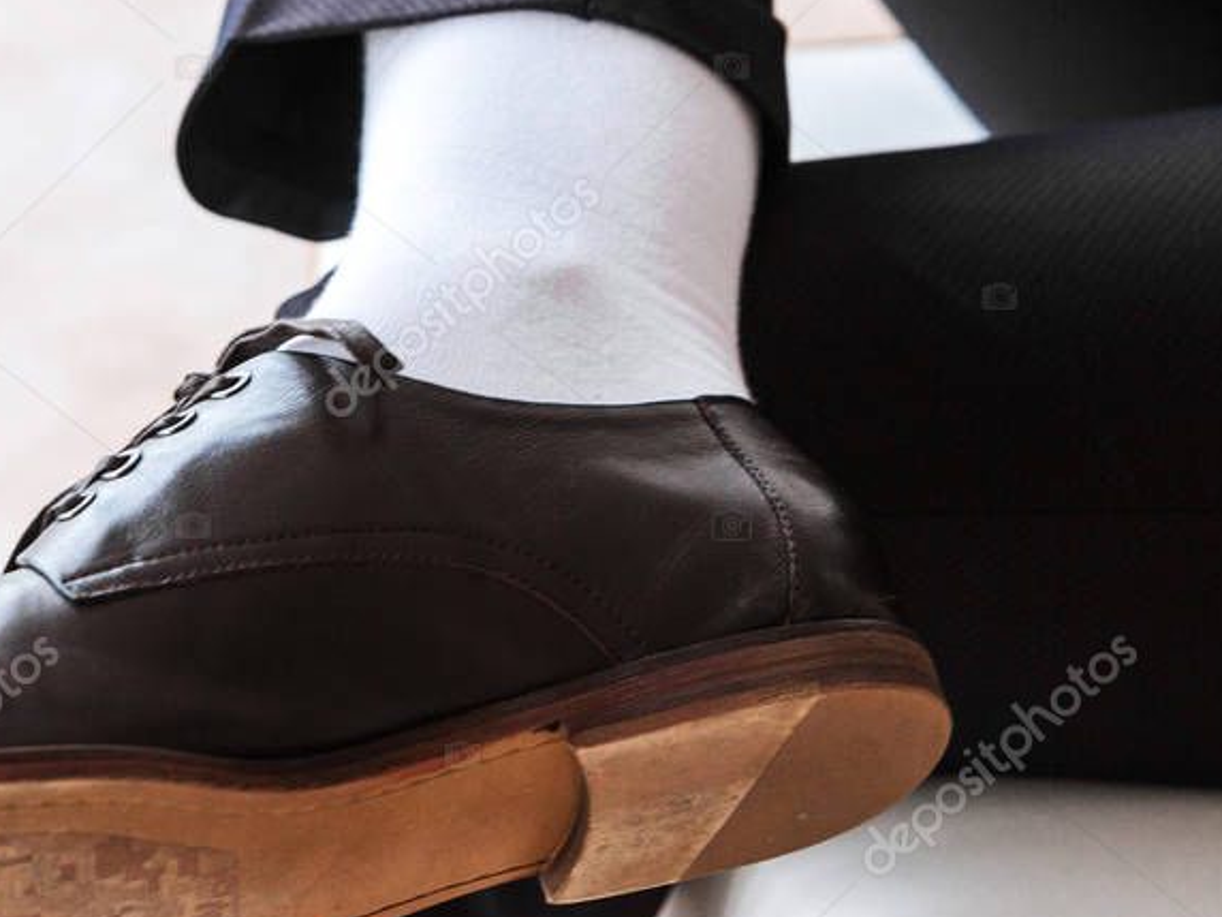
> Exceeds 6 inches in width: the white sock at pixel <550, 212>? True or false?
false
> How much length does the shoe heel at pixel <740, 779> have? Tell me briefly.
Somewhere around 3.4 inches.
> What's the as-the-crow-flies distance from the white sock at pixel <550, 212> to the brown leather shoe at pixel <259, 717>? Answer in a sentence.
It comes to 5.6 inches.
